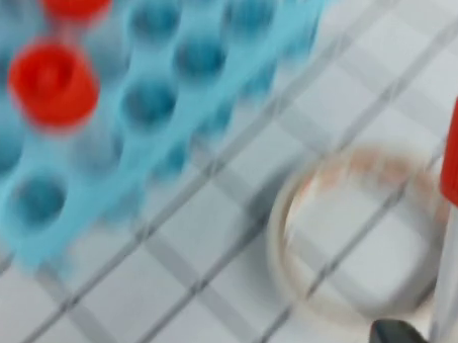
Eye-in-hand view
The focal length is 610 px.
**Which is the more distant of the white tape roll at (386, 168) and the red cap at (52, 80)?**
I think the white tape roll.

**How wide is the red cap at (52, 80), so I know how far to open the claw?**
2.9 cm, roughly.

